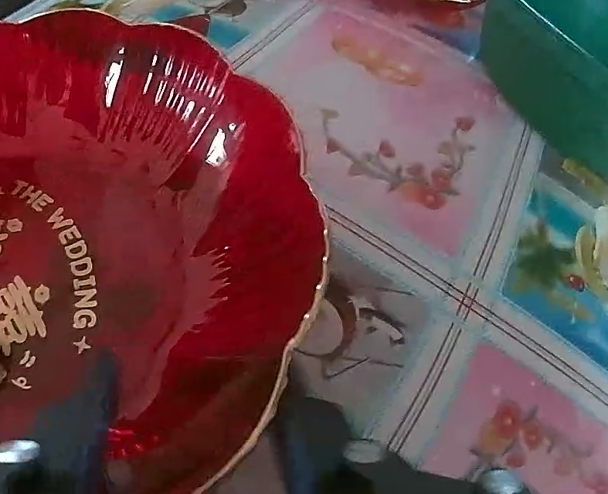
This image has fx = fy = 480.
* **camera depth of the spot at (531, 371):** 6.3 in
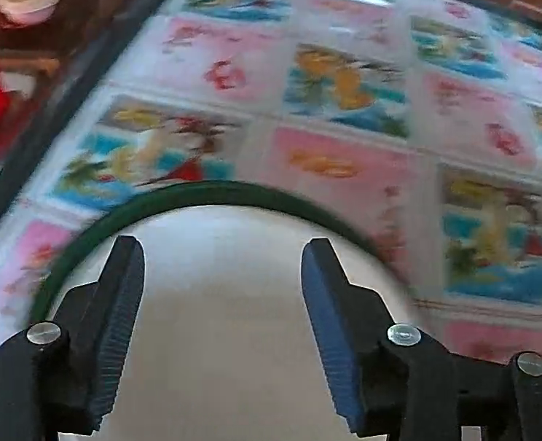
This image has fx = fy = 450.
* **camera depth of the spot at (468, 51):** 20.1 in
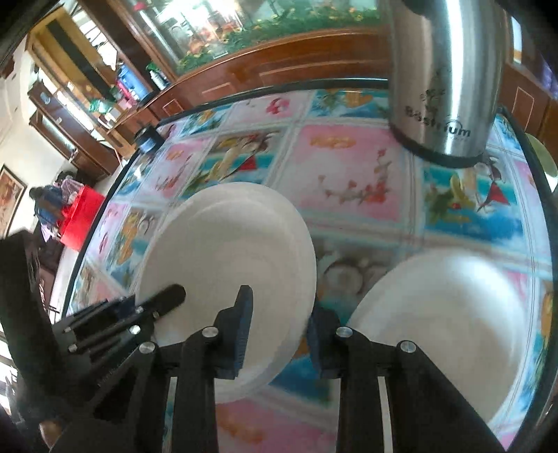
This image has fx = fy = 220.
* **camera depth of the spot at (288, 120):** 10.4 in
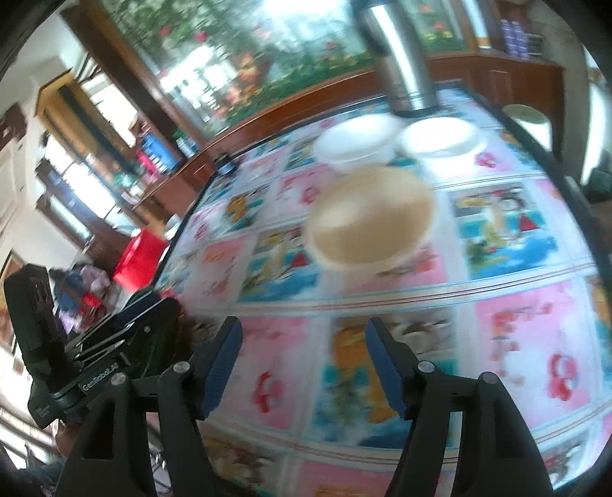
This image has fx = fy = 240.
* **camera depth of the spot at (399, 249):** 9.4 in
